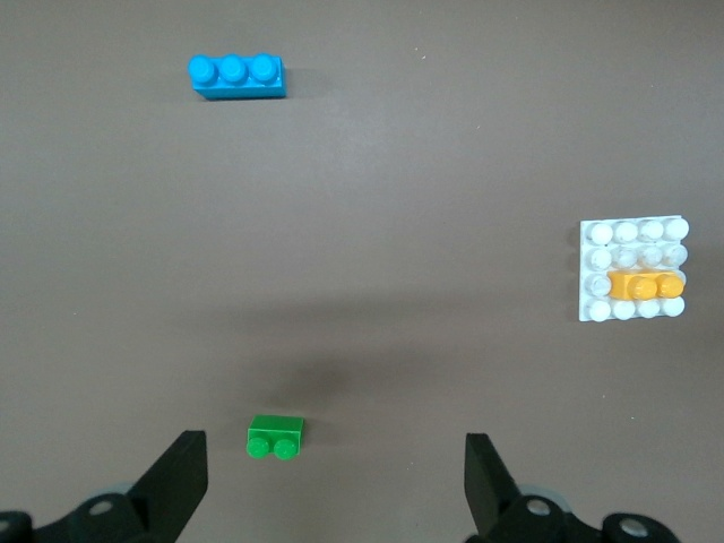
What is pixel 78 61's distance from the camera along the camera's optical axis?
1.589ft

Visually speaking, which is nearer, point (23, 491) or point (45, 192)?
point (45, 192)

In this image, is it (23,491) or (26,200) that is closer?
(26,200)

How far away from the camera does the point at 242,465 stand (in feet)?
1.865

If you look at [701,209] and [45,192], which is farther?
[701,209]

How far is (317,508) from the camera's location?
22.97 inches

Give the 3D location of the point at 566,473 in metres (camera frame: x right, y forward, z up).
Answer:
(0.273, 0.592, -0.268)

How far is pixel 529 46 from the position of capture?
0.504m

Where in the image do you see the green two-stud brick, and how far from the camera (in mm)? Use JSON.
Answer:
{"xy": [274, 436], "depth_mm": 521}

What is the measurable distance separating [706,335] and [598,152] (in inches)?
11.24

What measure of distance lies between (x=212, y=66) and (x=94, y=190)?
0.667 ft

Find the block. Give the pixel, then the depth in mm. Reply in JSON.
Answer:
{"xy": [647, 285], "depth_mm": 497}

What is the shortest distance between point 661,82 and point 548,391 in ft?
1.321

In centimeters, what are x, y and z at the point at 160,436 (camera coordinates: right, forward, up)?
(-26.3, 55.7, -20.4)

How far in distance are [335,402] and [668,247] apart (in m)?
0.456

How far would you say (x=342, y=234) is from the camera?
52.7cm

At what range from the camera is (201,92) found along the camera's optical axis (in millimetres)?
469

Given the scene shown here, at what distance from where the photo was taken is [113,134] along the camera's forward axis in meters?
0.498

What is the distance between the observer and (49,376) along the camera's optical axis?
1.767 ft
